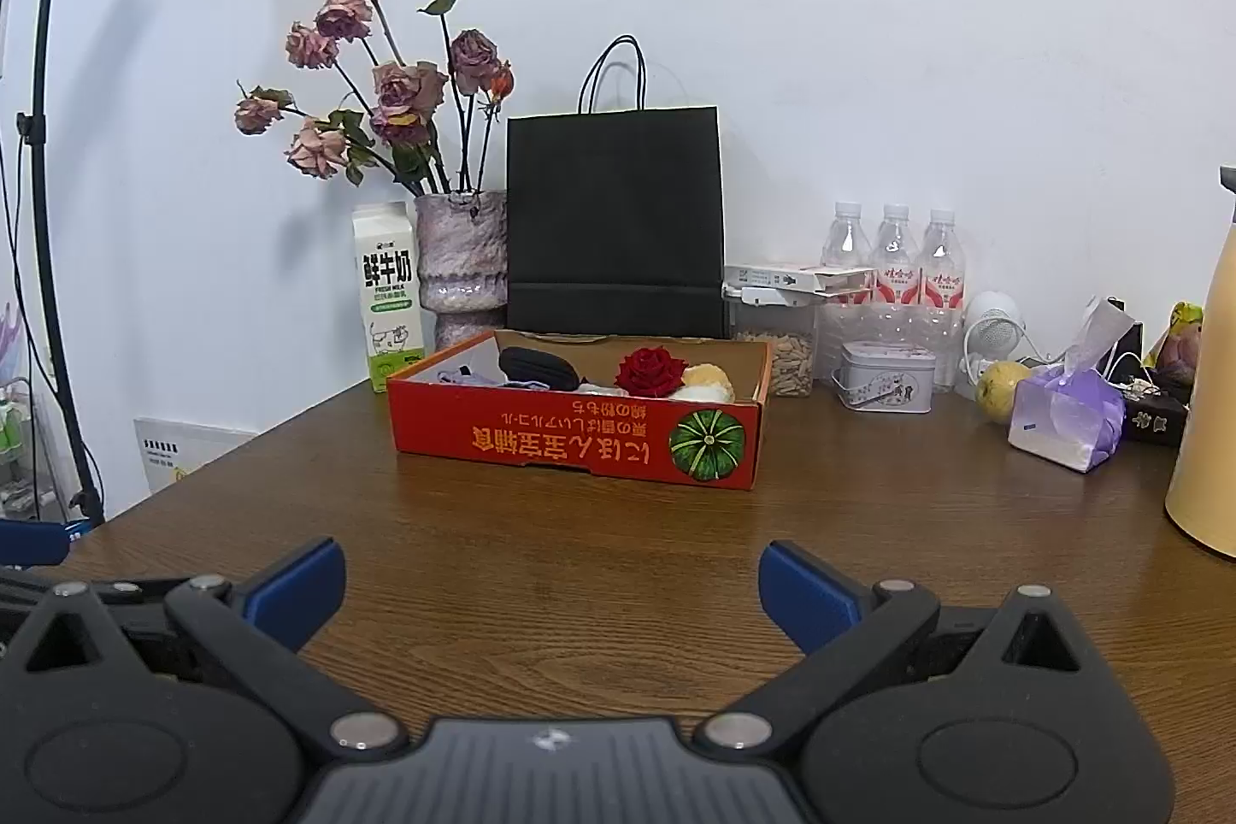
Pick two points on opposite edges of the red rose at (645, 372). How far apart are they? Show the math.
Real size ≈ 5.6 cm
Edge pixels: (619, 372), (683, 372)
Size in pixels = 683 − 619 = 64 px
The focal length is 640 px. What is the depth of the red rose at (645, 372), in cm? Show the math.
Distance from the camera = focal length × real size ÷ size in pixels = 640 × 5.6 ÷ 64 = 56.0 cm
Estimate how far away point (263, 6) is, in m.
0.858
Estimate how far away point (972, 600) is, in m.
0.308
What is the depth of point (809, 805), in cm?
4.4
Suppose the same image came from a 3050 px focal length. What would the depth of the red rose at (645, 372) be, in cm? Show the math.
Distance from the camera = focal length × real size ÷ size in pixels = 3050 × 5.6 ÷ 64 = 266.9 cm
